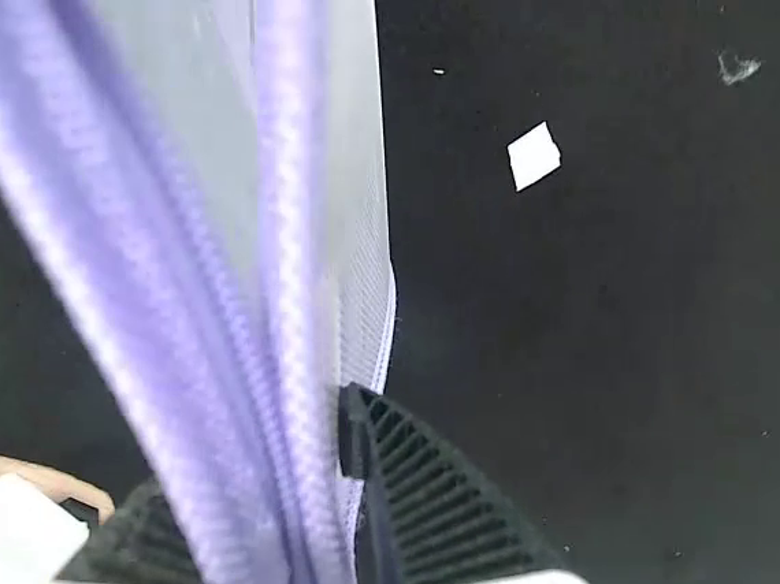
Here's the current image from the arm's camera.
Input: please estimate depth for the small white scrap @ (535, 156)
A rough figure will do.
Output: 11in
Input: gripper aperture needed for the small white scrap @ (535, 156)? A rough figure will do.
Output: 1in
